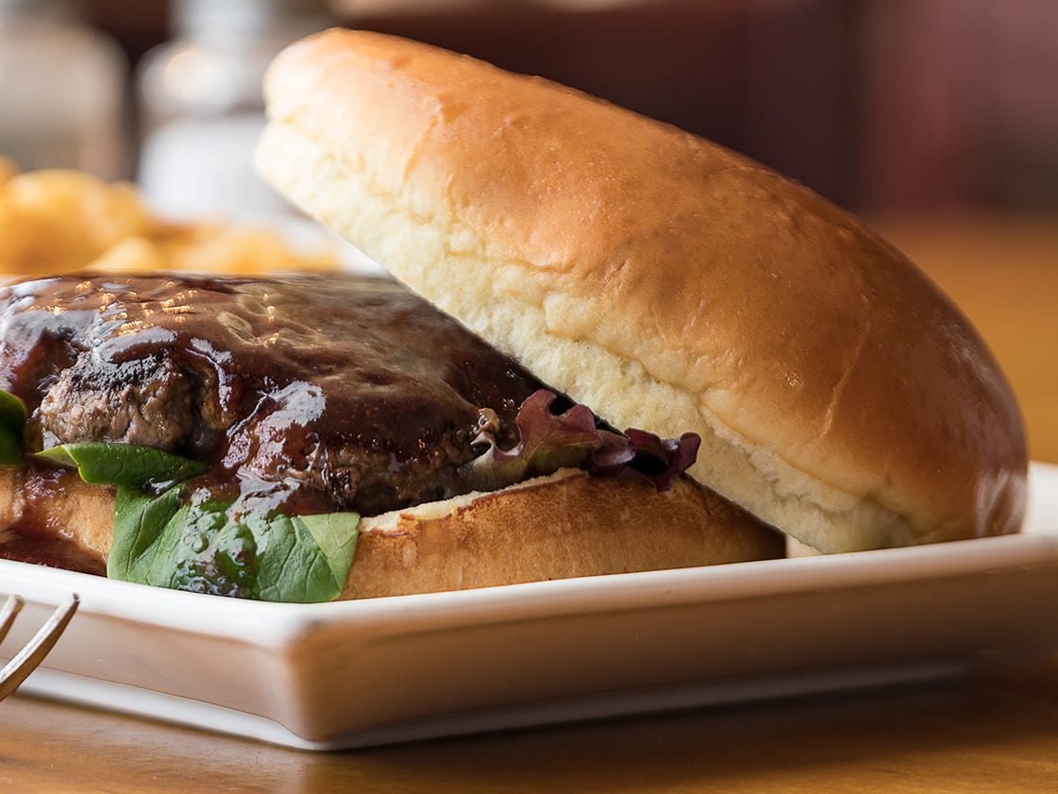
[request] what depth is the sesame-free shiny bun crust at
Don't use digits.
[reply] thirty-seven centimetres
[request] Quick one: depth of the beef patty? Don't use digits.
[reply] thirty-six centimetres
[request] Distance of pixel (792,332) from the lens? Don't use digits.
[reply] thirty-seven centimetres
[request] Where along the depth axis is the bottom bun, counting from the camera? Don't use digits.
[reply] thirty-five centimetres
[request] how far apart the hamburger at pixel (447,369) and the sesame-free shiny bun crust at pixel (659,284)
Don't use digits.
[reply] three centimetres
